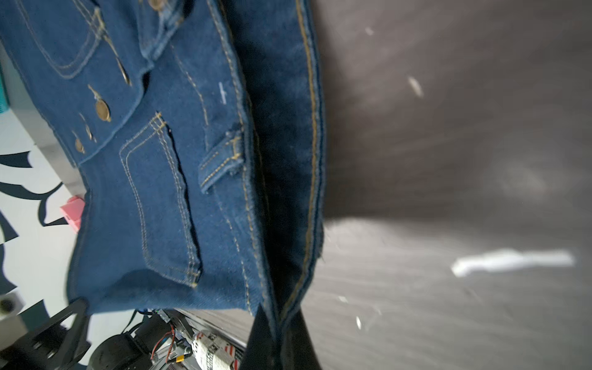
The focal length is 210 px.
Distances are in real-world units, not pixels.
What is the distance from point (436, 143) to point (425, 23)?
1.41 inches

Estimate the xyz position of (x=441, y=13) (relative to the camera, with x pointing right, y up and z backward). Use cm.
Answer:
(4.6, 4.7, -6.0)

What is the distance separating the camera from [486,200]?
2.89 inches

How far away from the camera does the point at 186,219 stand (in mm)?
157

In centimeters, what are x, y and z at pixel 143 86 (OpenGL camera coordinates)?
(-8.6, 5.8, -12.9)

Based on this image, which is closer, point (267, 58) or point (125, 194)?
point (267, 58)

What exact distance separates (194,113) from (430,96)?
0.340 feet

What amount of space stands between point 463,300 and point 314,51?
0.12 m

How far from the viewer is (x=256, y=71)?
0.08 meters

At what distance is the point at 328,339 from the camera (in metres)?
0.17

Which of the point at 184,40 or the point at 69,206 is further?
the point at 69,206

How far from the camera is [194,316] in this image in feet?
1.24

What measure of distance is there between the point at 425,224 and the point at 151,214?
0.22 metres

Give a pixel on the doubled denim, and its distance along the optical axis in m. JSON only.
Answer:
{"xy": [160, 192], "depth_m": 0.171}

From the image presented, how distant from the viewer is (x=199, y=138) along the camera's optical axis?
0.371 feet

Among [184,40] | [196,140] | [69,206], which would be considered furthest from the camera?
[69,206]

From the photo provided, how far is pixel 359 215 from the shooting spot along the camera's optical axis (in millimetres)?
105

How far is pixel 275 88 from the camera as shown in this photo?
0.08 metres
